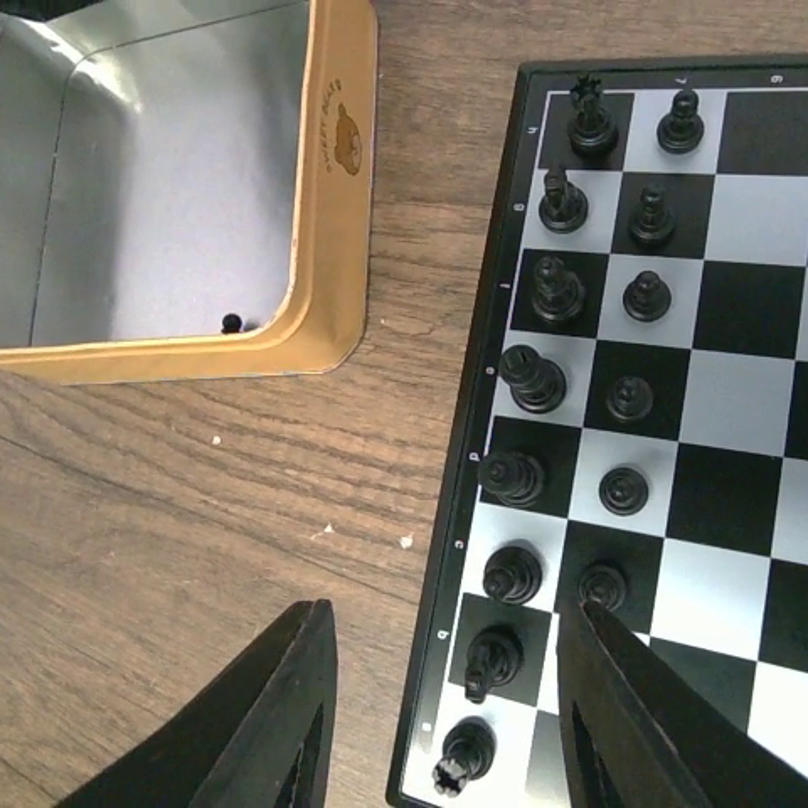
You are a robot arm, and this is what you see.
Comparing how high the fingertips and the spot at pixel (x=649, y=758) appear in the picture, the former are higher.
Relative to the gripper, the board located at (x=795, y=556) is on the right.
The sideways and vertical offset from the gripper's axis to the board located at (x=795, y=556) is 4.2 inches to the right and 2.2 inches down.
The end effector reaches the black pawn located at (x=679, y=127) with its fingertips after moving 3.2 inches to the right, 2.5 inches up and 6.9 inches forward.
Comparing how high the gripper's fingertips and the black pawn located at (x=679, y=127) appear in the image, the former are lower.
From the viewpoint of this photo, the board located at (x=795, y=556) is 7.9 inches away.
